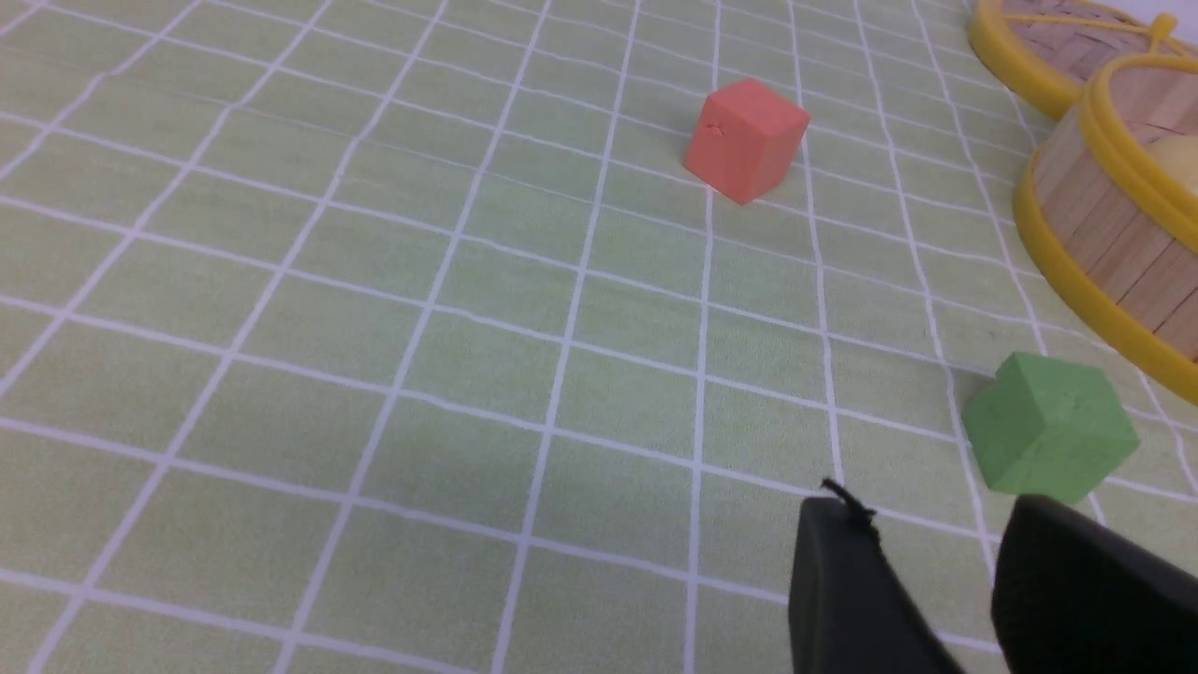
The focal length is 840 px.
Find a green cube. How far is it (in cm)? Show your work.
Pixel: (1048, 434)
Endpoints: (985, 482), (1105, 374)
Size in pixels = sqrt((1105 - 985)**2 + (482 - 374)**2) = 161 px
Physical size ~ 5.4 cm
Depth = focal length * physical size / size in pixels = 840 * 5.4 / 161 = 28.2 cm
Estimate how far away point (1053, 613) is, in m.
0.100
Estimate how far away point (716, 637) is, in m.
0.225
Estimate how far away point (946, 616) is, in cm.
24.8
